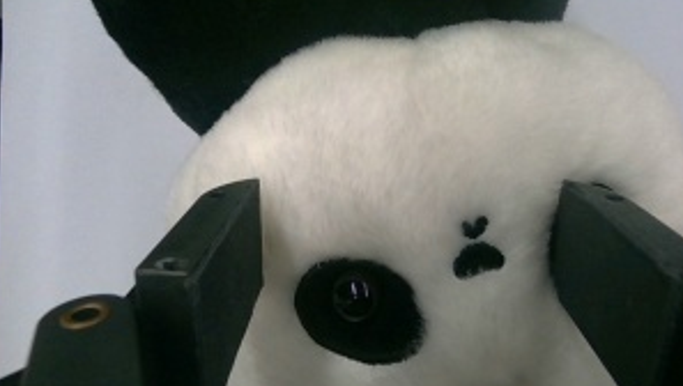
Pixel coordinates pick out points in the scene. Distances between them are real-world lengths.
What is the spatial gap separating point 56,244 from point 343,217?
15.7 centimetres

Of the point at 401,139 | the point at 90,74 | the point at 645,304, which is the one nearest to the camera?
the point at 645,304

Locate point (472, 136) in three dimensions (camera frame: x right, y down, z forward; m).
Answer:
(0.023, -0.010, 0.086)

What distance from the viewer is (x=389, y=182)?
0.088m

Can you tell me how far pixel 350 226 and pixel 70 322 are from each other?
0.046 m

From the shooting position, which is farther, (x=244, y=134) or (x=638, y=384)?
(x=244, y=134)

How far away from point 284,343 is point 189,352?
35mm

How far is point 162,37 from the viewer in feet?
0.402

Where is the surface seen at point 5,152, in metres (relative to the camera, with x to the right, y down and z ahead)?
(-0.142, -0.017, 0.214)

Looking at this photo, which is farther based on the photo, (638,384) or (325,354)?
(325,354)

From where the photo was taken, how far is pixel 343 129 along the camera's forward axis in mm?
90

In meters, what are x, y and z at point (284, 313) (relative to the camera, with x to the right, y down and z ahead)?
(-0.011, 0.024, 0.099)

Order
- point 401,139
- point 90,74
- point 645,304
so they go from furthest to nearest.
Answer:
point 90,74
point 401,139
point 645,304

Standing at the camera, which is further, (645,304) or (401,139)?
(401,139)

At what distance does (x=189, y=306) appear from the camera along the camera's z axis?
6.5 centimetres

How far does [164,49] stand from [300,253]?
0.066 m

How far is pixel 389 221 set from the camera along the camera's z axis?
89 millimetres

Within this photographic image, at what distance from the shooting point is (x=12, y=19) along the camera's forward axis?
0.240 metres

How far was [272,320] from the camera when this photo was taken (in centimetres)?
9.9

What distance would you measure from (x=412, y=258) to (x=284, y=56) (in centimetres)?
6.2

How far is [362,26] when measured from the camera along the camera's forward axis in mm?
121

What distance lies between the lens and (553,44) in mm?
91

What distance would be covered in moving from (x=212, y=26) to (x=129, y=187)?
0.361 feet
